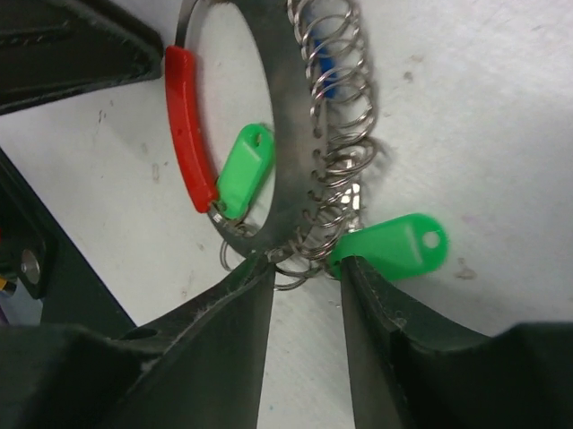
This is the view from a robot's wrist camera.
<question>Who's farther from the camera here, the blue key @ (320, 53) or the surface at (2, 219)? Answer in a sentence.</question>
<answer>Seen from the camera, of the blue key @ (320, 53) and the surface at (2, 219) the further one is the surface at (2, 219).</answer>
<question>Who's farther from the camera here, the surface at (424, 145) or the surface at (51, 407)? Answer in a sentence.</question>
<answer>Seen from the camera, of the surface at (424, 145) and the surface at (51, 407) the further one is the surface at (424, 145).</answer>
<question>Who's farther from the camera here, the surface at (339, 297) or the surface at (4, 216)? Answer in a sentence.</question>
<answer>Seen from the camera, of the surface at (339, 297) and the surface at (4, 216) the further one is the surface at (4, 216).</answer>
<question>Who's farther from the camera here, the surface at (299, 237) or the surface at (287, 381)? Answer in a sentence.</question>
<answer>Seen from the camera, of the surface at (299, 237) and the surface at (287, 381) the further one is the surface at (287, 381).</answer>
